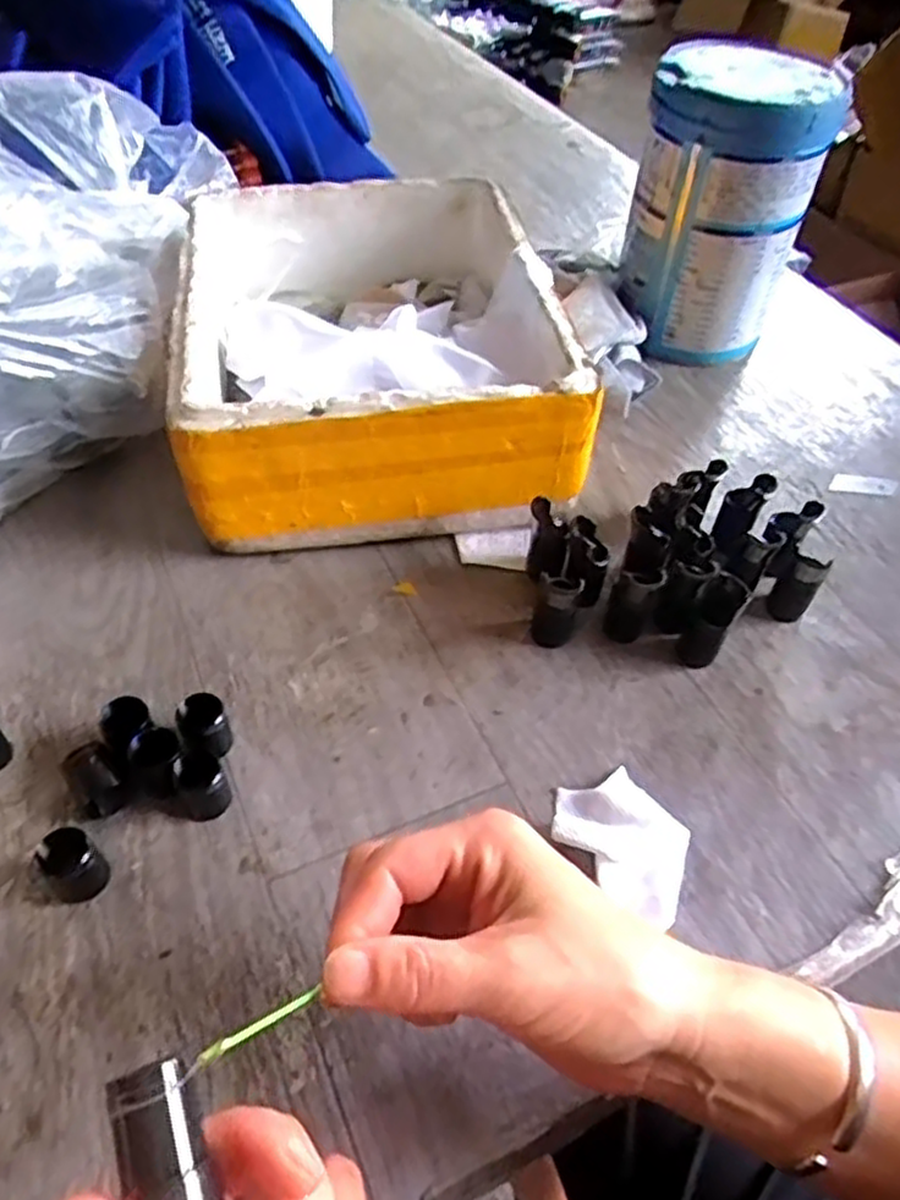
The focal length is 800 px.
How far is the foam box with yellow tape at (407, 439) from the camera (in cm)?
53.7
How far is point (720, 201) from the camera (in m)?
0.547
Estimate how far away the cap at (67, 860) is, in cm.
33.9
